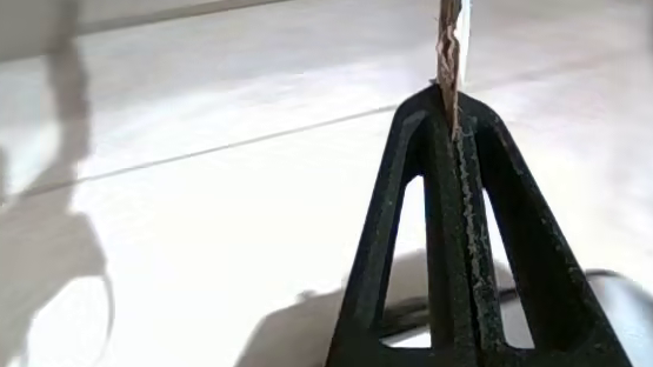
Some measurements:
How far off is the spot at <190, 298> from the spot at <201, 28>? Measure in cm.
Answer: ~29.1 centimetres
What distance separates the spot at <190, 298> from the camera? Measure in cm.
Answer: ~80.2 centimetres
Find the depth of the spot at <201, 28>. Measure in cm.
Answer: ~85.4 centimetres
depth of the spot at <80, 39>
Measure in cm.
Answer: ~80.5 centimetres
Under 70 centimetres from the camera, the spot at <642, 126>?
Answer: no
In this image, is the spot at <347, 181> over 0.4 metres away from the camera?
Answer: yes
